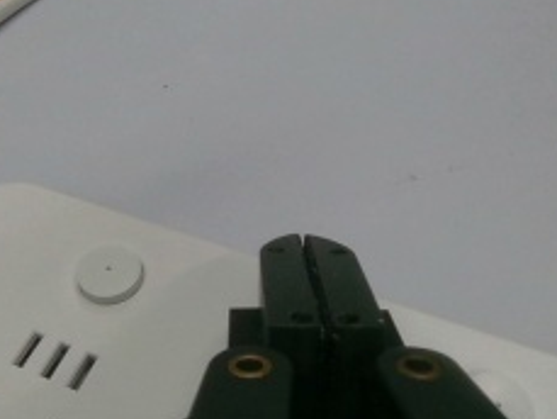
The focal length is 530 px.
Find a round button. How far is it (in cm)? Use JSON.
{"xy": [110, 269], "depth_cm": 11.6}
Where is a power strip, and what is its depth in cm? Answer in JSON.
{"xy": [35, 334], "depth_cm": 10.9}
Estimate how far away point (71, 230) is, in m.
0.124
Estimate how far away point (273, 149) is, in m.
0.185
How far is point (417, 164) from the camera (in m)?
0.183
